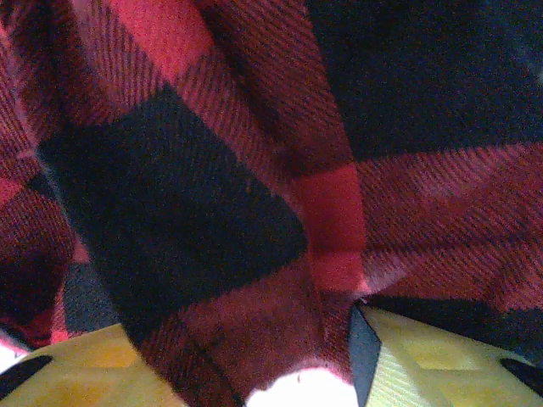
To center the cloth at (226, 170) on the tool axis, the gripper moves 0.011 m to the left and 0.046 m up.
